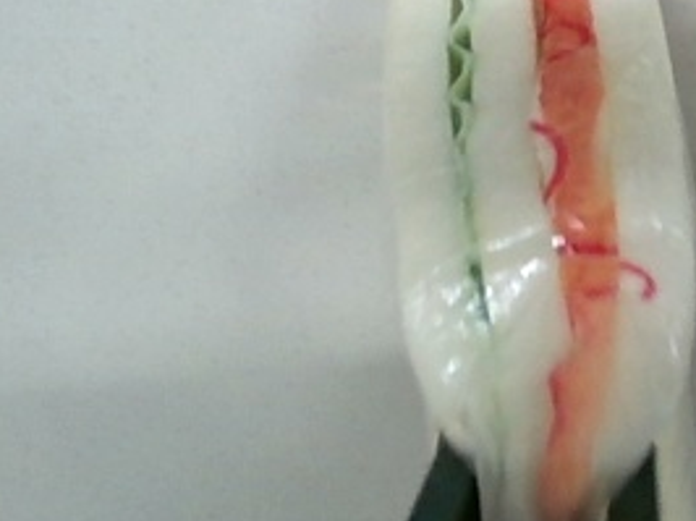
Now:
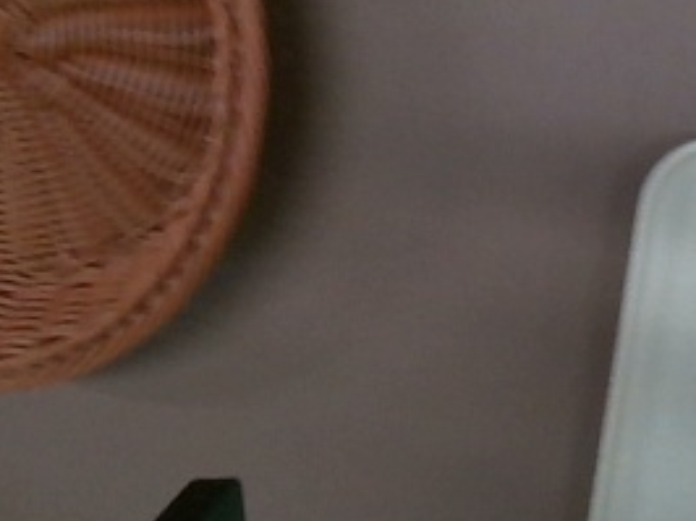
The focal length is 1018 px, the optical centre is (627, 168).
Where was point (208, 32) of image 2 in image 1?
out of view
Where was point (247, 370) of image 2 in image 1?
out of view
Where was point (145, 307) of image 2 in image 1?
out of view
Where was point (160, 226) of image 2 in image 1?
out of view
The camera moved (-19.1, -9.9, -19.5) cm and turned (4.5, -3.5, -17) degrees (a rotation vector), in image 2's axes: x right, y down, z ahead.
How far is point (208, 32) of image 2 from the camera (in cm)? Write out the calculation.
Match in image 1: out of view, so can't triangulate
Depth by eye ≈ 41.7 cm
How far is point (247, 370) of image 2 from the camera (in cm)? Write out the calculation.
Match in image 1: out of view, so can't triangulate
Depth by eye ≈ 46.1 cm
